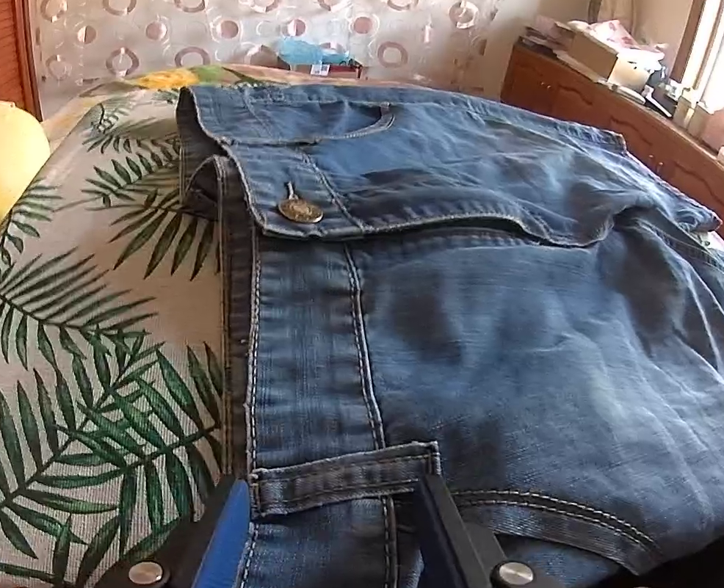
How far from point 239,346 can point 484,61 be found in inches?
93.81

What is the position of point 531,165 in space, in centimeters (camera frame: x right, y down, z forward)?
(13.3, -10.5, 33.1)

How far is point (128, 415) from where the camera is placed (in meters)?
0.138

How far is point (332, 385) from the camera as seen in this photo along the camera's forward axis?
149 millimetres

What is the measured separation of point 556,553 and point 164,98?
47.0cm

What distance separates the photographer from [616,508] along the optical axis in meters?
0.116

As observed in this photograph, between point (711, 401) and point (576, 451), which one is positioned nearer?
point (576, 451)

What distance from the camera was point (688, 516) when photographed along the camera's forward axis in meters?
0.118

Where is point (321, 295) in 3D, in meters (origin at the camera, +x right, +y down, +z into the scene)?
(-0.016, 0.000, 0.177)

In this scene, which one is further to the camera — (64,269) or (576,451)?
(64,269)

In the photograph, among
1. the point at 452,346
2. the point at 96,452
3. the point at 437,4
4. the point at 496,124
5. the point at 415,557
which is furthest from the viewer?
the point at 437,4

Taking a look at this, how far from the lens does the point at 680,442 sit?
5.75 inches

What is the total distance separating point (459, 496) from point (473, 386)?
47 millimetres

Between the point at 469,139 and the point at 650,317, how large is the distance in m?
0.213

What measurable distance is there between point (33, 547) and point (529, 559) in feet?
0.493

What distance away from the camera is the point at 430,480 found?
0.101 metres

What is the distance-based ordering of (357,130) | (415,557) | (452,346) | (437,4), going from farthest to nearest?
1. (437,4)
2. (357,130)
3. (452,346)
4. (415,557)

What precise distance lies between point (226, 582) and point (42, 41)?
234.6 cm

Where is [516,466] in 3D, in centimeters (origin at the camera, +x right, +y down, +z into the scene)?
(4.6, 4.9, 12.1)

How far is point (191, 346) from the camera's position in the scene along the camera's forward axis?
6.54 inches

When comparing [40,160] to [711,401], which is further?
[40,160]

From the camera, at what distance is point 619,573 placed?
109mm

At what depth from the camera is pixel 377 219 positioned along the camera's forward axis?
0.660ft
